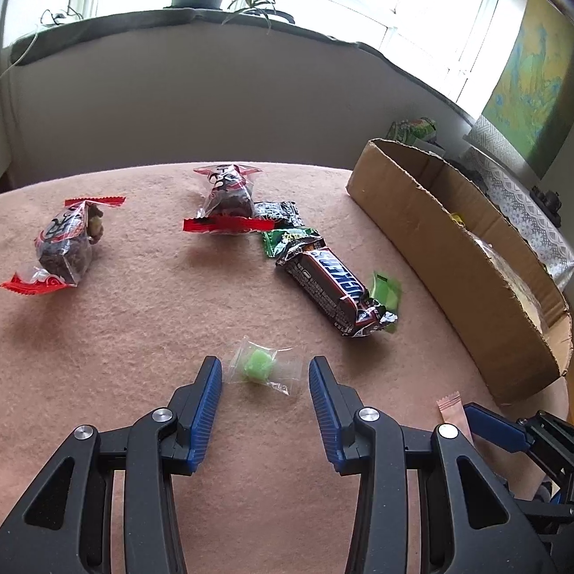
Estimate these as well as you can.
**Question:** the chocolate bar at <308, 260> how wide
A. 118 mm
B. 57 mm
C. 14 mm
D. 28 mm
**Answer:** D.

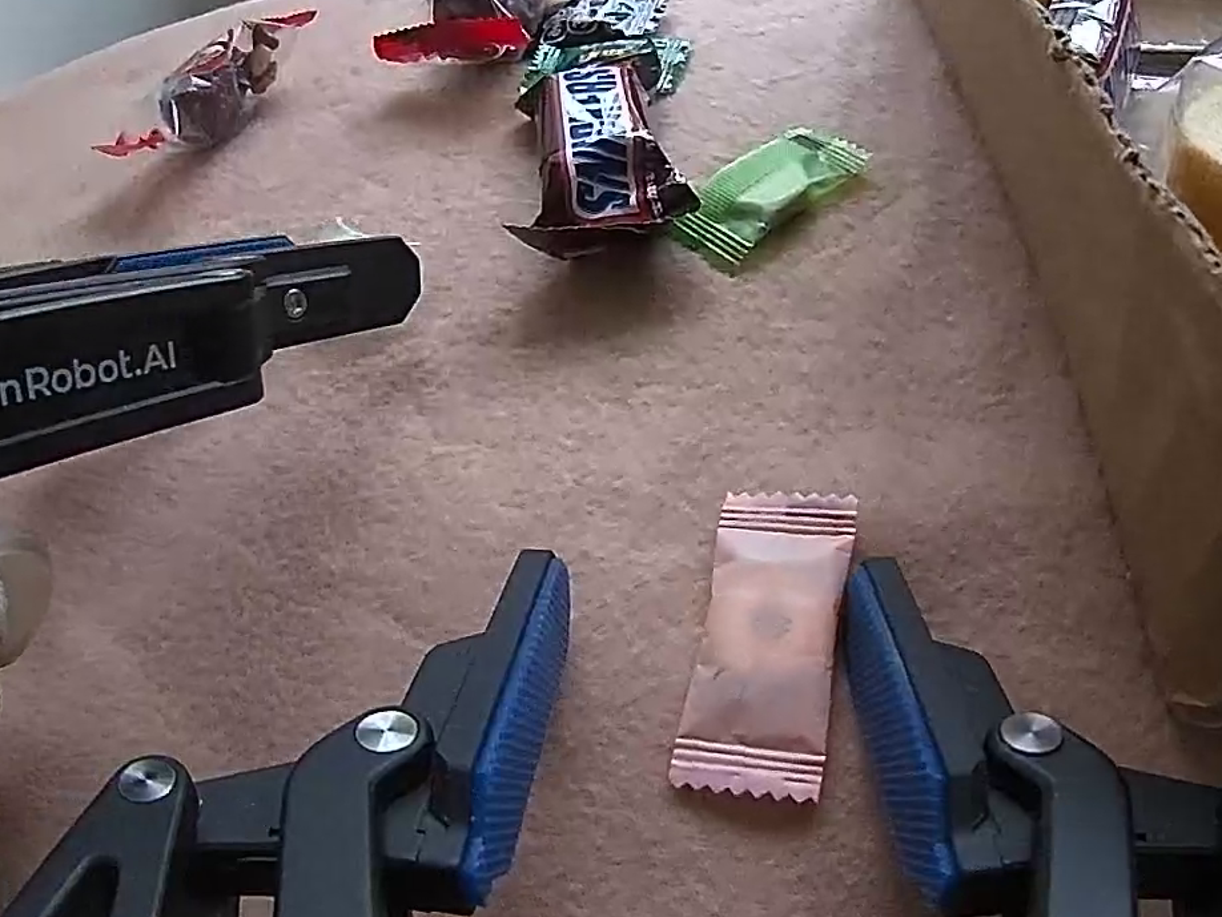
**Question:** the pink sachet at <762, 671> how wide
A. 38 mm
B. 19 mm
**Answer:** B.

